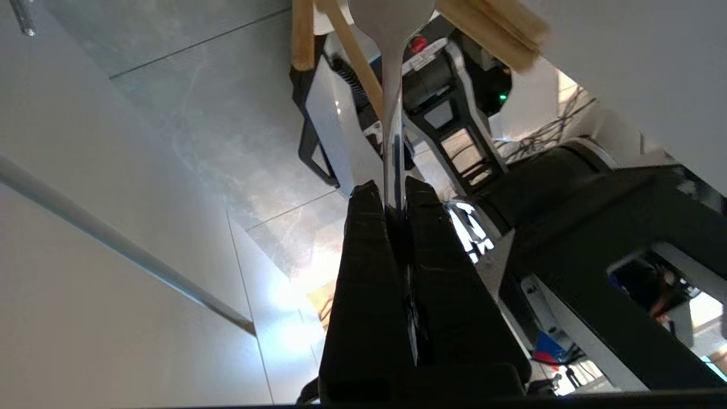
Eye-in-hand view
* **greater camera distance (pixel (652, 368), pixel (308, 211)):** Pixel (308, 211)
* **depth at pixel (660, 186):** 36.1 centimeters
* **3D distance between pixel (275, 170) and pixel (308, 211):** 24.4 centimeters
